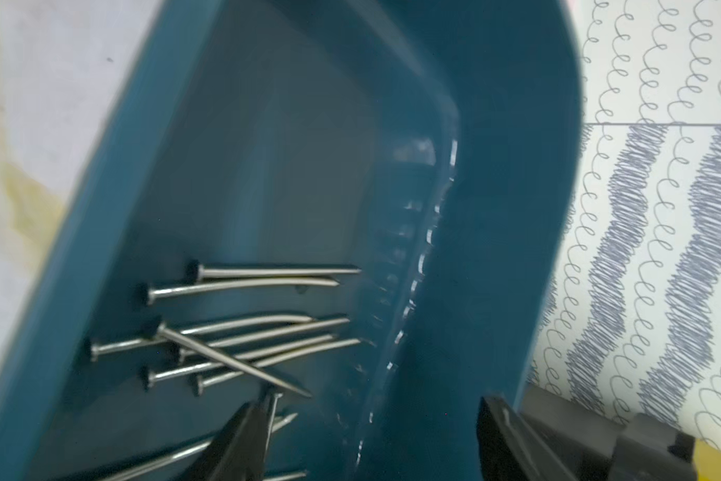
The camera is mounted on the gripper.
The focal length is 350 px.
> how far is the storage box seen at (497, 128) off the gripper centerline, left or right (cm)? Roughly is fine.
6 to the right
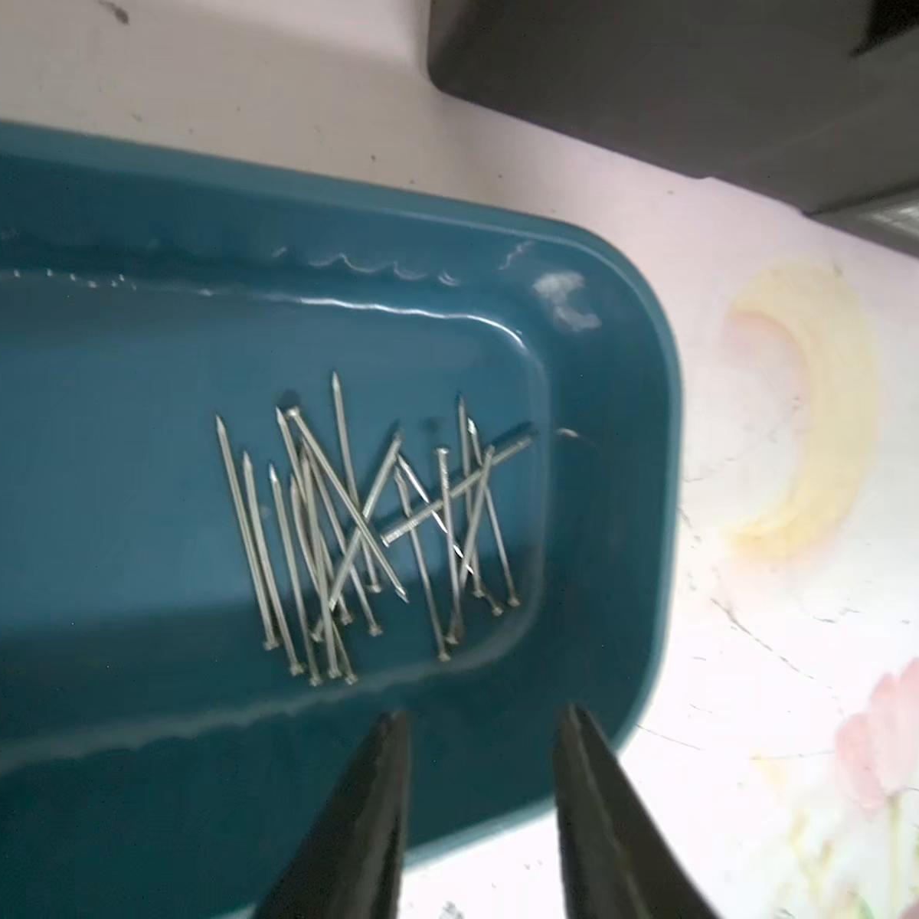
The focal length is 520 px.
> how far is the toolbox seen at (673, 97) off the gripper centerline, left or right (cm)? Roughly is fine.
6 to the right
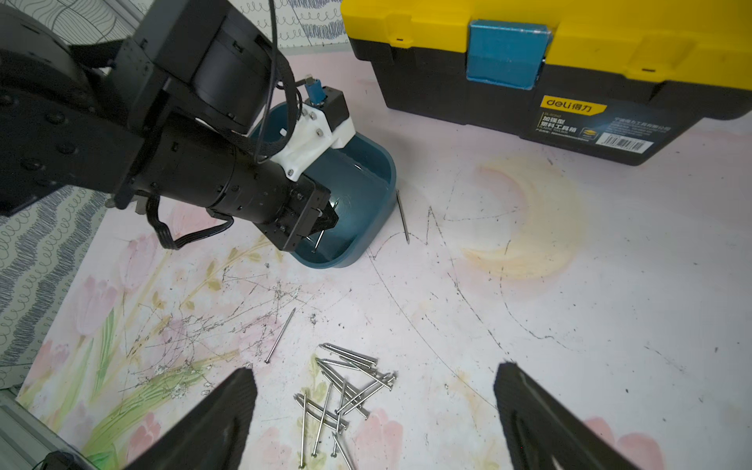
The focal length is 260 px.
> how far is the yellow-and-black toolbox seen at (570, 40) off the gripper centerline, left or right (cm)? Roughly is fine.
15 to the right
